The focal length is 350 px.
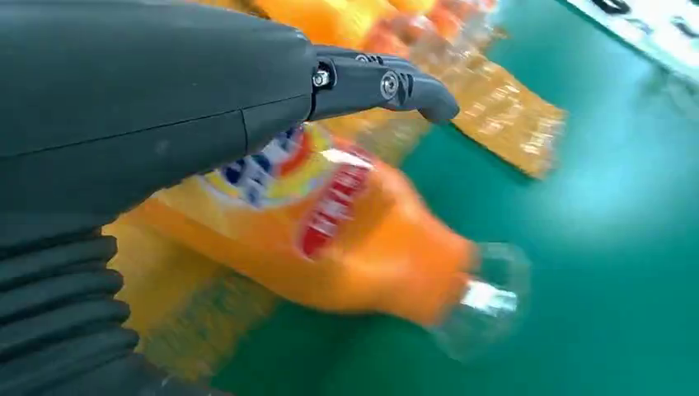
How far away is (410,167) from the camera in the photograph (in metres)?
0.253

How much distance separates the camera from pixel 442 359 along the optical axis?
0.198 m

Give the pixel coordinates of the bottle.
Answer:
(346, 239)

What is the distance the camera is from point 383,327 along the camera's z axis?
19.6 centimetres

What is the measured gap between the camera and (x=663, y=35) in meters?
0.538

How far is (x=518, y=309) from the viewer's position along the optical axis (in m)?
0.225

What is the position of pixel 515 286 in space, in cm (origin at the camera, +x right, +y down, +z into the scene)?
(10.6, 5.8, 23.3)

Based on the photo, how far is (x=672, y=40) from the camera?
539 millimetres

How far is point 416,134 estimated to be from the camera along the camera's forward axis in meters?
0.272

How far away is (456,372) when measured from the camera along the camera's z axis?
0.644 ft
